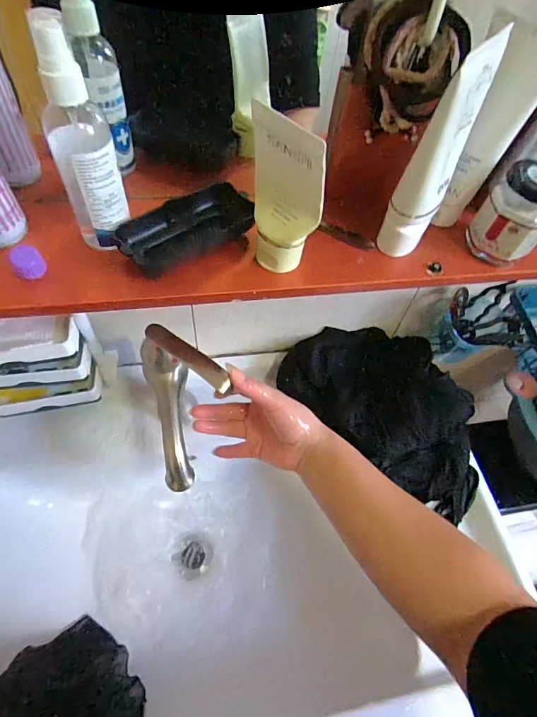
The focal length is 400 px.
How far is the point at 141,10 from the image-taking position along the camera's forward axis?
310 millimetres

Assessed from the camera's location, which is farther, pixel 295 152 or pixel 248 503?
pixel 248 503

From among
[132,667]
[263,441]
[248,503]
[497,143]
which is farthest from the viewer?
[248,503]

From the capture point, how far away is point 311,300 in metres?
0.56

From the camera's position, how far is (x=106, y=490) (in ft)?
1.89

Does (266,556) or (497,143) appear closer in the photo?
(497,143)

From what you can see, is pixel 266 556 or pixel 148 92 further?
pixel 266 556

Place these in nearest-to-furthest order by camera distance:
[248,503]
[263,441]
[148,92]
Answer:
[148,92] < [263,441] < [248,503]

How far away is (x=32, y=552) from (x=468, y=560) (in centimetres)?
50.0

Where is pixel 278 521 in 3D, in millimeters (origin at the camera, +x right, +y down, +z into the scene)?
(15, 233, 565)

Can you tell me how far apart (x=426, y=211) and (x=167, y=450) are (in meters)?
0.32

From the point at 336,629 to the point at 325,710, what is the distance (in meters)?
0.08

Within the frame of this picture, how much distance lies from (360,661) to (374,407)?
29.7cm

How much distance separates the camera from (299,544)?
546mm

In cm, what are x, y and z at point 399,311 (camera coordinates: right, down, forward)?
(18.6, -6.7, 56.1)

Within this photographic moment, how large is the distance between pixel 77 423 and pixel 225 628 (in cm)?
33.1

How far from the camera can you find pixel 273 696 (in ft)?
1.52

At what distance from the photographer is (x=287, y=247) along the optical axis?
29.6cm

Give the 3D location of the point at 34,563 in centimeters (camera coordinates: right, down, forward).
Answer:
(-29.4, 25.8, 49.8)

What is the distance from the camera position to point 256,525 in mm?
573

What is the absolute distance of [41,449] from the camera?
51.7cm

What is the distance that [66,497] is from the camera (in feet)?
1.78

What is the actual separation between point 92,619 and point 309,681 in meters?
0.28
